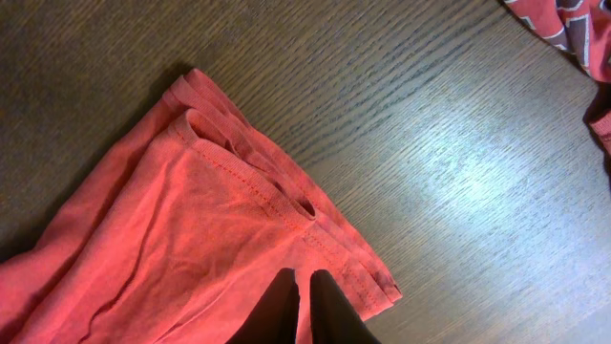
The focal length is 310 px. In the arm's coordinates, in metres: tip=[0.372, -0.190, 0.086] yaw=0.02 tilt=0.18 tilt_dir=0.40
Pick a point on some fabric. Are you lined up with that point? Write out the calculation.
Fabric: pixel (196, 213)
Going straight down, the gripper lands at: (279, 185)
Offset right in the image ≈ -0.046 m
Offset up in the image ≈ -0.017 m
Image right, in the arm's axes = (cos(yaw), sin(yaw)) = (cos(0.02), sin(0.02)) = (1.000, 0.020)
Image up, in the arm's axes = (-sin(yaw), cos(yaw)) = (-0.020, 1.000)
Move = offset right · image right + offset up · image up = -0.046 · (1.000, 0.020) + (-0.017) · (-0.020, 1.000) = (-0.046, -0.018) m
New position = tip + move = (0.372, -0.190) + (-0.046, -0.018) = (0.326, -0.208) m
Distance to move = √((-0.046)² + (-0.018)²) = 0.049 m
Lined up (within 0.02 m)? 0.049 ≥ 0.02, so no
